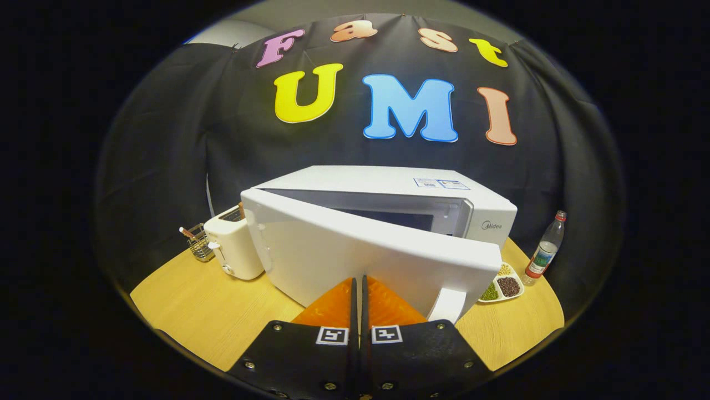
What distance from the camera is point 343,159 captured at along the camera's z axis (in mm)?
658

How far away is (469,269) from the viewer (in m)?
0.094

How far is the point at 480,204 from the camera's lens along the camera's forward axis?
0.567 ft

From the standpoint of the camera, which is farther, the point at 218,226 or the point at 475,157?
the point at 475,157

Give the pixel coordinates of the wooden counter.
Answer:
[222, 311]

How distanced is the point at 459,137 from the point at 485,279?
629mm

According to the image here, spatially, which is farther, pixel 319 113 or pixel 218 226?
pixel 319 113

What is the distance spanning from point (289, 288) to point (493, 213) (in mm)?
325

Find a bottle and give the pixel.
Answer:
[546,250]

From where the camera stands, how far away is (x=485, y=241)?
7.30 inches

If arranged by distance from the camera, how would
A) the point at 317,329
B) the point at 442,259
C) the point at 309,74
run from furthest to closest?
the point at 309,74 > the point at 442,259 > the point at 317,329

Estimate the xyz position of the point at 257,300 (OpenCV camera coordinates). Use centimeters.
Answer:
(-21.7, 22.7, 29.2)

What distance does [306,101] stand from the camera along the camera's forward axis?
0.589 metres

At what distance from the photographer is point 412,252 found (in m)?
0.112

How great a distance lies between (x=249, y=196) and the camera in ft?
0.703

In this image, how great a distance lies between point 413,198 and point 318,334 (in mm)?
181

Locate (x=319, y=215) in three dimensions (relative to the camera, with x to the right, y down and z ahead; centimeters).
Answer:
(-3.5, 0.8, 15.6)

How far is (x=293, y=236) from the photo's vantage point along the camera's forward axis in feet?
0.588

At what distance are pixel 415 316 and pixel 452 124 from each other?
67.8cm
